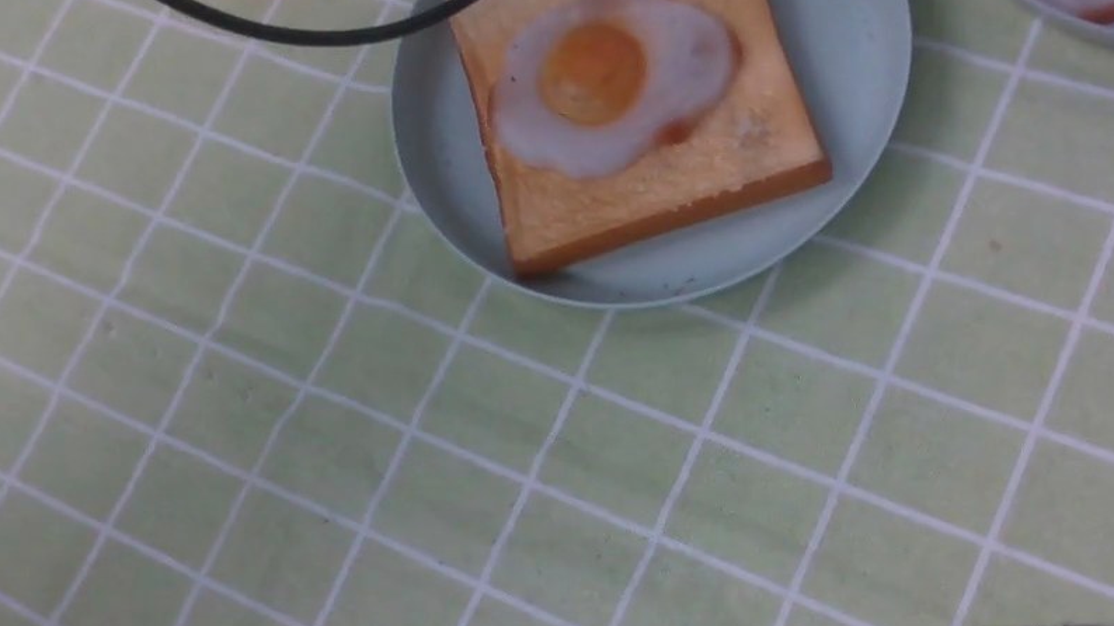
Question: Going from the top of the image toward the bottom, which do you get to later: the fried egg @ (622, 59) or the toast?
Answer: the toast

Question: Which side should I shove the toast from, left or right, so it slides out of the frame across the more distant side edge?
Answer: right

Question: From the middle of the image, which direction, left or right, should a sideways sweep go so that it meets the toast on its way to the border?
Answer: right

